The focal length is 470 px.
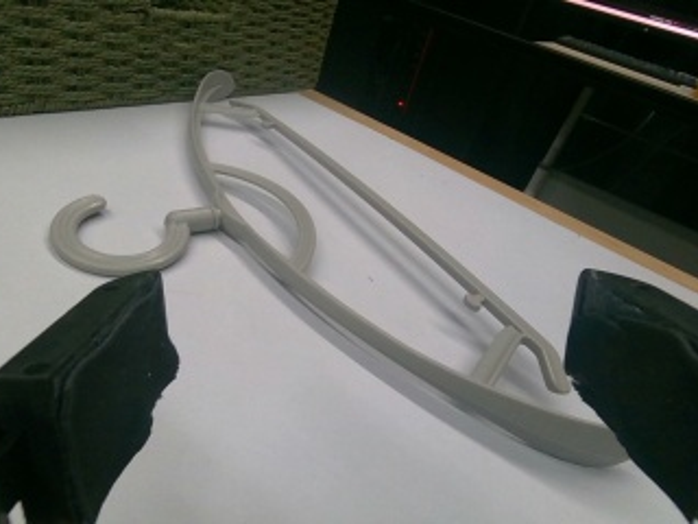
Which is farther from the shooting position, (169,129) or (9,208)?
(169,129)

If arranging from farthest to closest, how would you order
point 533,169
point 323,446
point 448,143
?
point 448,143 > point 533,169 > point 323,446

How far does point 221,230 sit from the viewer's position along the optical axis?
0.263 m

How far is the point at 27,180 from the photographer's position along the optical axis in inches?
9.74

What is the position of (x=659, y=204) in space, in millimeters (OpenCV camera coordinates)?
(993, -185, 1565)

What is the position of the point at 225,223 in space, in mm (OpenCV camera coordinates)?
(-68, -21, 258)

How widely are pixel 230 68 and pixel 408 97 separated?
62.61 inches

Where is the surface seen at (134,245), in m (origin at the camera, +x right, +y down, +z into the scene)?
(-0.107, -0.008, 0.229)

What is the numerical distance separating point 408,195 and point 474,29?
2.915 ft

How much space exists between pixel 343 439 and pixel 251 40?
0.386 m

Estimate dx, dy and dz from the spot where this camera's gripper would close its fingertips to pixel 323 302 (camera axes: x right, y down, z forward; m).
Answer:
(-0.015, 0.011, 0.113)

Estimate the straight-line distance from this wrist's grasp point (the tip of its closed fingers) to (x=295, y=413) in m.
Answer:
0.085

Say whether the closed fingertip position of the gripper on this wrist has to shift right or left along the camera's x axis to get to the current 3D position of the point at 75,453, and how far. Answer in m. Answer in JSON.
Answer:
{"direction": "left", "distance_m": 0.038}

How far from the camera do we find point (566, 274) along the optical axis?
347 millimetres

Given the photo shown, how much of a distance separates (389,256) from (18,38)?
0.882ft

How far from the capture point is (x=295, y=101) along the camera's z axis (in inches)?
19.64

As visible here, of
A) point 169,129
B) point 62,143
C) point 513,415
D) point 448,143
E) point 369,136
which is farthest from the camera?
point 448,143

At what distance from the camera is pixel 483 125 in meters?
1.690

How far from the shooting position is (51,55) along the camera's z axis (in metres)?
0.302

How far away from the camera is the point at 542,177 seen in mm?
1589

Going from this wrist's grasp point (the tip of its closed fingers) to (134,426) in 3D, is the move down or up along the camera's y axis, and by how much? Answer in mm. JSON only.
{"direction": "down", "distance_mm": 19}

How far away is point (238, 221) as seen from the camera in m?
0.255

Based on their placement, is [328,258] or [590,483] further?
[328,258]

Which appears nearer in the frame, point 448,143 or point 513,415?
point 513,415

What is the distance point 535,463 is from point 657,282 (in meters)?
0.259

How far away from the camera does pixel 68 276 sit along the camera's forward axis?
0.655ft

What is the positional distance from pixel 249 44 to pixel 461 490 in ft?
1.341
